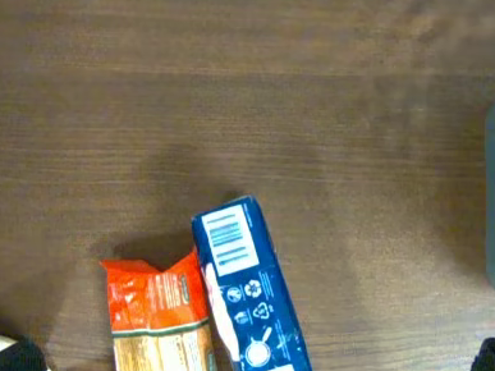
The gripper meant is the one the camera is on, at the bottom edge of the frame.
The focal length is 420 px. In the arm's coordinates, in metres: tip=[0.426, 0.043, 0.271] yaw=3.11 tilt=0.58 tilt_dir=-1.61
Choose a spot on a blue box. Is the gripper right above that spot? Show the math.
Blue box: at (252, 319)
Spot straight below the gripper: (268, 299)
Gap right in the picture ≈ -0.012 m
Gap up in the picture ≈ -0.014 m
Picture right, in the arm's axes = (cos(yaw), sin(yaw)) = (cos(3.11), sin(3.11)) = (-1.000, 0.032)
Picture up, in the arm's axes = (-sin(yaw), cos(yaw)) = (-0.032, -1.000)
Move = gap right · picture right + gap up · picture up = -0.012 · (-1.000, 0.032) + (-0.014) · (-0.032, -1.000) = (0.012, 0.014) m
New position = tip + move = (0.426, 0.043) + (0.012, 0.014) = (0.438, 0.057) m
Distance to move = √(0.012² + 0.014²) = 0.018 m
Lined up (within 0.02 m)? 0.018 < 0.02, so yes
